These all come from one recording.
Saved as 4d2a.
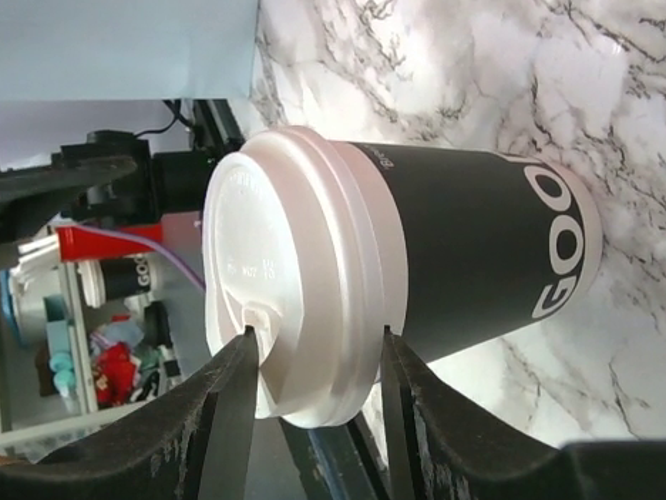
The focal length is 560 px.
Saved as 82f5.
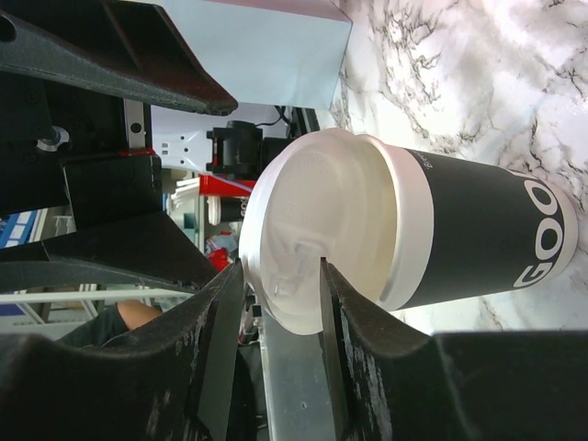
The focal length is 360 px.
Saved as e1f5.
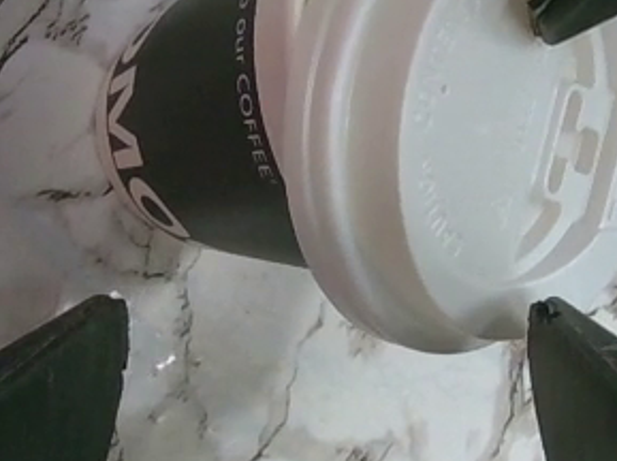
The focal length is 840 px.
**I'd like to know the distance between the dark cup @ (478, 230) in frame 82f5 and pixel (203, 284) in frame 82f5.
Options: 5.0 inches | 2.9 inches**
5.0 inches

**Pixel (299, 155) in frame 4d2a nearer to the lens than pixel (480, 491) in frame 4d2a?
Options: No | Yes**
No

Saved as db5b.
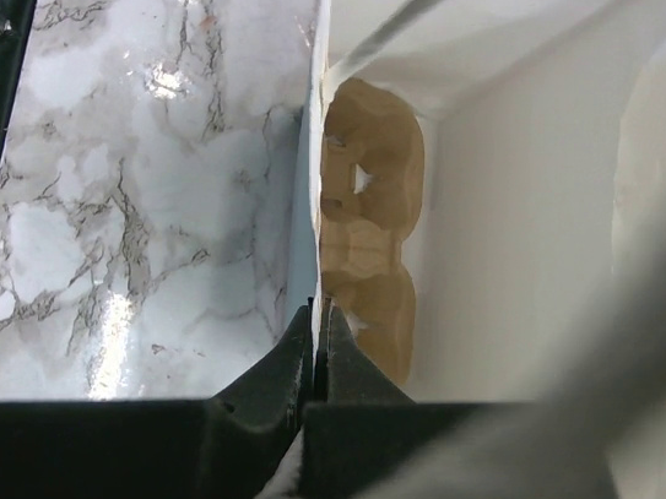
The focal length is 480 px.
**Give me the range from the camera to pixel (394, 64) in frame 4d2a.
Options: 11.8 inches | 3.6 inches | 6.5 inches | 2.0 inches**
11.8 inches

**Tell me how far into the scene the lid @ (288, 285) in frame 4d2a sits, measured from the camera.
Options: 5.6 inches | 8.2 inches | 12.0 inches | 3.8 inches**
5.6 inches

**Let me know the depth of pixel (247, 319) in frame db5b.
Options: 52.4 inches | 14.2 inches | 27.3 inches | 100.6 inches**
14.2 inches

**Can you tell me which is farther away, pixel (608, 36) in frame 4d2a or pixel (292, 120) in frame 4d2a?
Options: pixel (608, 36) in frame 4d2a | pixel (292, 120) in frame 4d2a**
pixel (292, 120) in frame 4d2a

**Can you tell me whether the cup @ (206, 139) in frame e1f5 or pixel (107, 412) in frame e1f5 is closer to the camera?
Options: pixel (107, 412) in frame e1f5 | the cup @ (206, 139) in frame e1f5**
pixel (107, 412) in frame e1f5

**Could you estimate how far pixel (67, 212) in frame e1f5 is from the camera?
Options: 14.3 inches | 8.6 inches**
8.6 inches

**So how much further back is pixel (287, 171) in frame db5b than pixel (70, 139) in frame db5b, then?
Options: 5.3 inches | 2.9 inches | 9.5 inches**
2.9 inches

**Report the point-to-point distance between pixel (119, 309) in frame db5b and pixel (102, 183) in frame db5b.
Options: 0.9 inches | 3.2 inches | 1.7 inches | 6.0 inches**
3.2 inches

